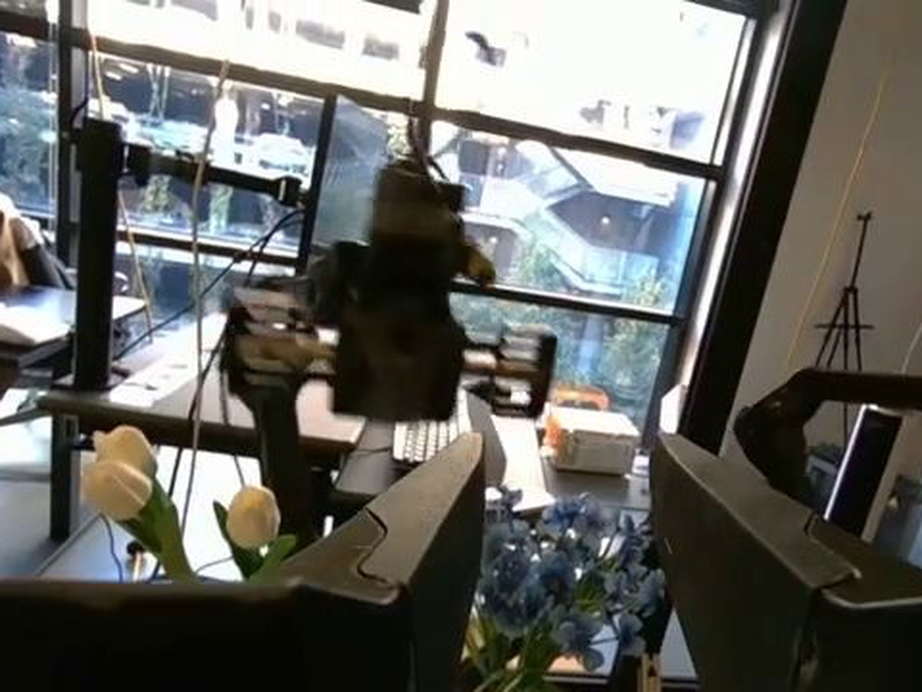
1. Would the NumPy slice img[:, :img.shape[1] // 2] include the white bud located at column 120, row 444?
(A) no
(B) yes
B
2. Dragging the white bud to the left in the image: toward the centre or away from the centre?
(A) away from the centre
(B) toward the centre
A
